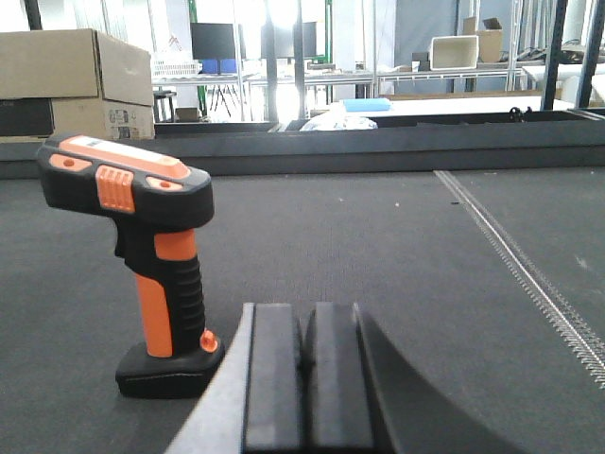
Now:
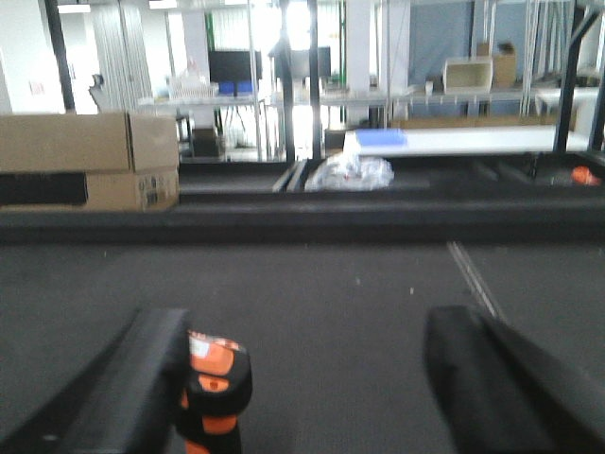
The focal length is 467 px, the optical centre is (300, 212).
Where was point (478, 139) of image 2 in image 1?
[465, 104]
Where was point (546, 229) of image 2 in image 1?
[537, 153]
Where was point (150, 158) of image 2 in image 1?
[122, 88]
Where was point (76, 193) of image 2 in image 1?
[41, 124]
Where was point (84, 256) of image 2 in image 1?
hidden
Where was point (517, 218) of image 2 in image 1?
[507, 141]
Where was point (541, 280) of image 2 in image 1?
[532, 194]
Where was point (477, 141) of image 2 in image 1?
[464, 106]
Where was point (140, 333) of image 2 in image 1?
on the gripper
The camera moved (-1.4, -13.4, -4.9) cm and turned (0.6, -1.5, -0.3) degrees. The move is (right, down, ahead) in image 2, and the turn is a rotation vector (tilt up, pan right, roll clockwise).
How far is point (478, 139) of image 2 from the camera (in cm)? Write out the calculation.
Same point in image 1: (465, 104)
Lens distortion: small
Without the rotation = (465, 104) rotated by (-0.6, 1.5, 0.3) degrees = (479, 109)
Disparity in y = 109 - 139 = -30 px
Pixels from centre = 109 - 212 = -103 px
Depth = (focal length × move down - pixels from centre × move ahead) / disparity = (467 × (-13.4) - (-103) × (-4.9)) / (-30) = (-6257.8 - 504.7) / (-30) = -6762.5 / (-30) = 225.4 cm
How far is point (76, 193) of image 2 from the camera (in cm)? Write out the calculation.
Same point in image 1: (41, 124)
Lens distortion: small
Without the rotation = (41, 124) rotated by (-0.6, 1.5, 0.3) degrees = (58, 129)
Disparity in y = 129 - 193 = -64 px
Pixels from centre = 129 - 212 = -83 px
Depth = (focal length × move down - pixels from centre × move ahead) / disparity = (467 × (-13.4) - (-83) × (-4.9)) / (-64) = (-6257.8 - 406.7) / (-64) = -6664.5 / (-64) = 104.1 cm
